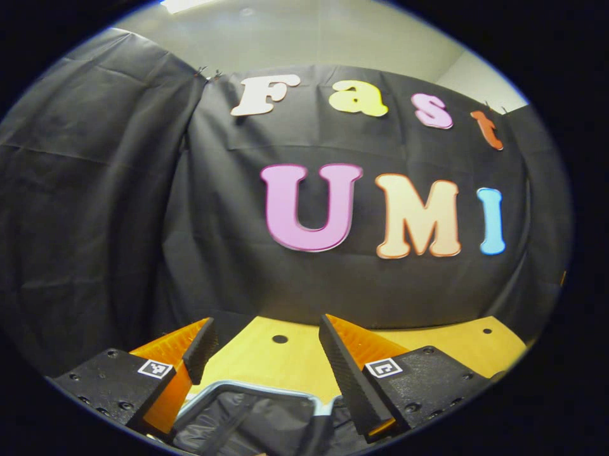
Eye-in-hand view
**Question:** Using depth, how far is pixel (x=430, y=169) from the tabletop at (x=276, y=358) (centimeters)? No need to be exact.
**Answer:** 80 cm

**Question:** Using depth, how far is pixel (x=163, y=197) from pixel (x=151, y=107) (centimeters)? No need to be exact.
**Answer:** 41 cm

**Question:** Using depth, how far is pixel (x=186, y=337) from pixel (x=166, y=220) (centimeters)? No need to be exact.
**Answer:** 71 cm

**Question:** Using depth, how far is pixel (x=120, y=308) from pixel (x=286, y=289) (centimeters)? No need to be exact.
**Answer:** 57 cm

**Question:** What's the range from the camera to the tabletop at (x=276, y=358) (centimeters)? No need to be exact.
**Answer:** 43 cm

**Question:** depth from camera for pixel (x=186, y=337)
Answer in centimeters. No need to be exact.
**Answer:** 9 cm

